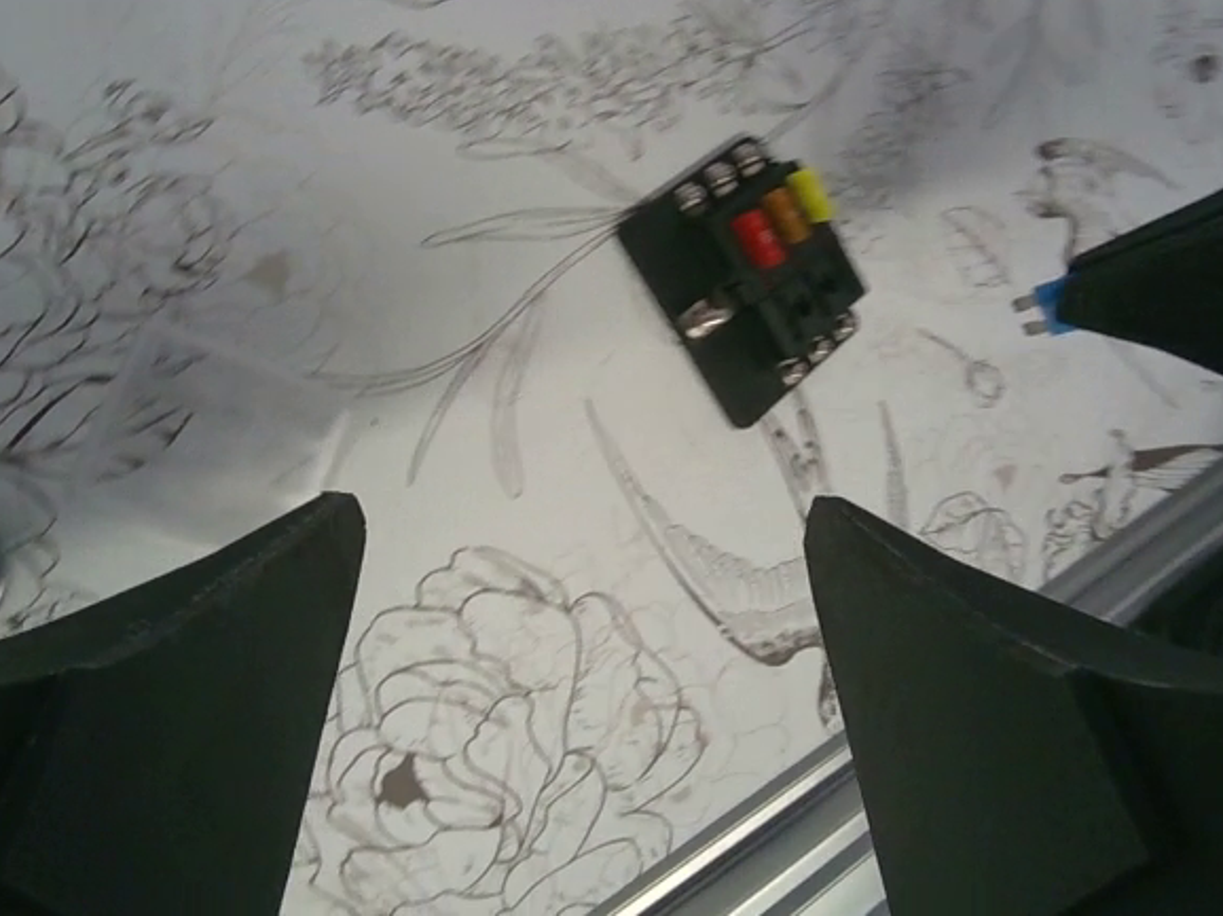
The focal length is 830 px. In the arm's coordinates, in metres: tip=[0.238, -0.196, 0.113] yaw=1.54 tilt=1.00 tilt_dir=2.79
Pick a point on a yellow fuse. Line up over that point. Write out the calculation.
Yellow fuse: at (805, 185)
Going straight down, the gripper lands at: (413, 487)
Offset right in the picture ≈ 0.127 m
Offset up in the picture ≈ 0.101 m
Picture right, in the arm's axes = (cos(yaw), sin(yaw)) = (cos(1.54), sin(1.54)) = (0.031, 1.000)
Picture up, in the arm's axes = (-sin(yaw), cos(yaw)) = (-1.000, 0.031)
Move = offset right * picture right + offset up * picture up = 0.127 * (0.031, 1.000) + 0.101 * (-1.000, 0.031) = (-0.097, 0.130) m
New position = tip + move = (0.238, -0.196) + (-0.097, 0.130) = (0.141, -0.066) m
Distance to move = sqrt((-0.097)^2 + 0.130^2) = 0.162 m
Lined up to begin with (within 0.02 m)? 0.162 >= 0.02, so no
